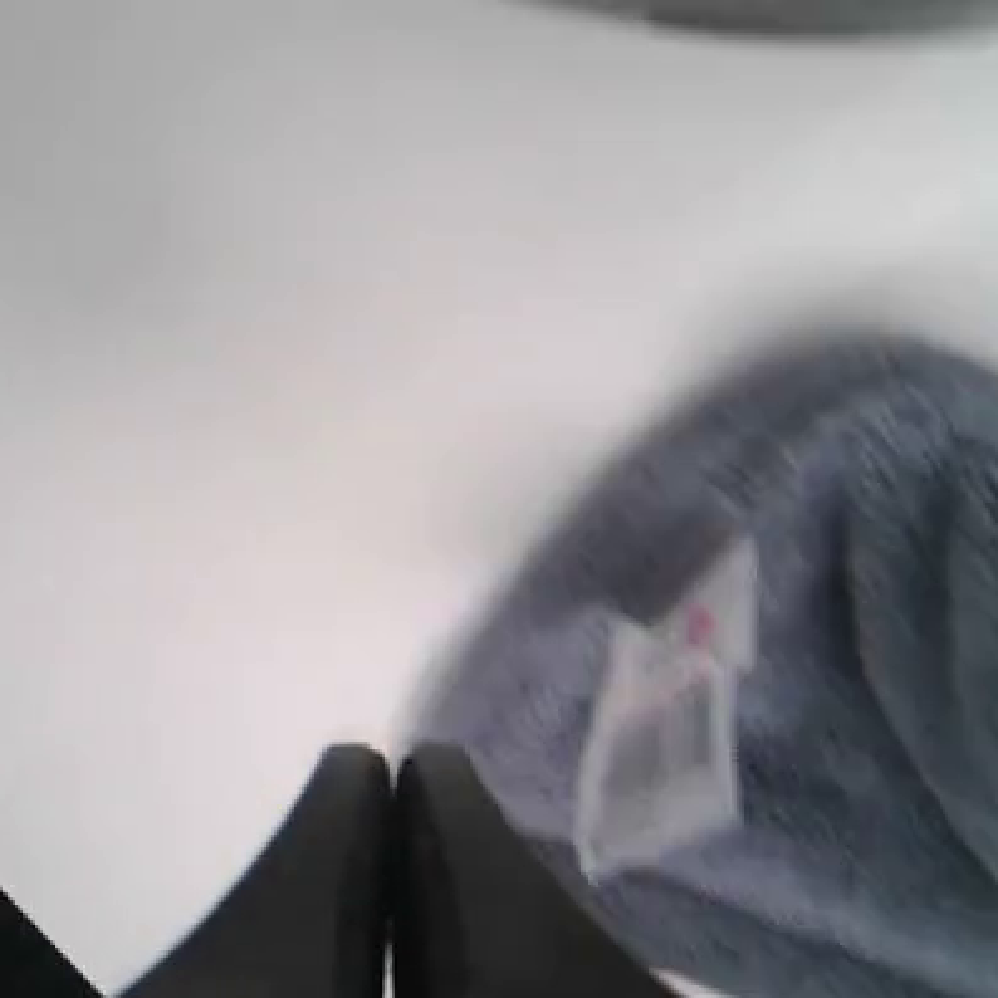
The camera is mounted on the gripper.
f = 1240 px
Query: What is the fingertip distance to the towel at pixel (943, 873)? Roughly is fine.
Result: approximately 0.10 metres
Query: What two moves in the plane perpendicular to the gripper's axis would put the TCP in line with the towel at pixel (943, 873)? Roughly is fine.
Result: right by 0.08 metres and down by 0.03 metres
